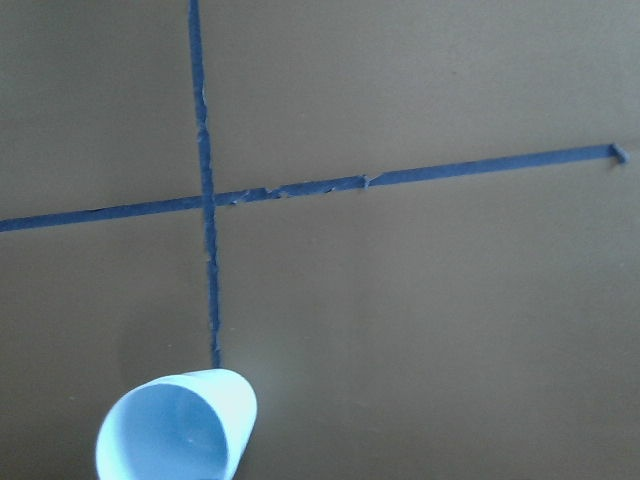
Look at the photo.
the spot at pixel (10, 45) z distance from camera: 40.2 centimeters
the spot at pixel (23, 352) z distance from camera: 37.4 centimeters
the spot at pixel (553, 60) distance to camera: 34.8 centimeters
d(the spot at pixel (10, 45), the spot at pixel (553, 60)): 45.2 centimeters
the spot at pixel (334, 418) camera distance: 34.3 centimeters
the spot at pixel (237, 374) or the spot at pixel (136, 427) farther away: The spot at pixel (237, 374)
depth reading for the spot at pixel (280, 47): 37.3 centimeters
